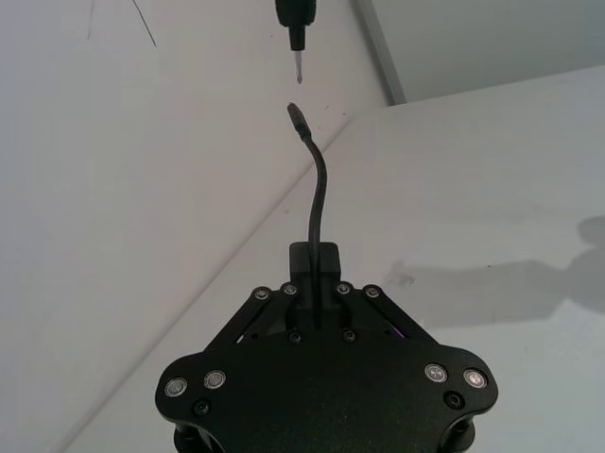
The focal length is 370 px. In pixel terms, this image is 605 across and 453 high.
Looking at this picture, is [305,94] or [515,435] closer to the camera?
[515,435]

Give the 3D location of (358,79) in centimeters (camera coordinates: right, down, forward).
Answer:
(13.9, -36.3, 90.4)

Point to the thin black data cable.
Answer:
[320,188]

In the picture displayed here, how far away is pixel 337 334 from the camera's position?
0.369 feet

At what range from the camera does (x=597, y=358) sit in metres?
0.281

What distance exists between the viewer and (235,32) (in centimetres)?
56.7

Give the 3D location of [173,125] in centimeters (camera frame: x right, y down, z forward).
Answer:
(-16.9, -13.5, 48.9)

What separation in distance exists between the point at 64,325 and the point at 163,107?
11.07 inches

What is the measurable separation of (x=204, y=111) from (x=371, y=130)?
0.399 meters

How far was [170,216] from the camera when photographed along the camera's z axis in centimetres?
48.5

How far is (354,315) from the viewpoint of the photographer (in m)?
0.135

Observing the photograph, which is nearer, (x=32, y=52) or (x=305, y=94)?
(x=32, y=52)

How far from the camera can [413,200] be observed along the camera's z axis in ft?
1.771

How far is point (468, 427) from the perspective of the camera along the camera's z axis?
9.5 centimetres

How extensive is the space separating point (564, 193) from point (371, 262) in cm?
24.5

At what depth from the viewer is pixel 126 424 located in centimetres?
37.6

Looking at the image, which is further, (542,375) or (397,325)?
(542,375)

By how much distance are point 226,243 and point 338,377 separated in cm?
47.9
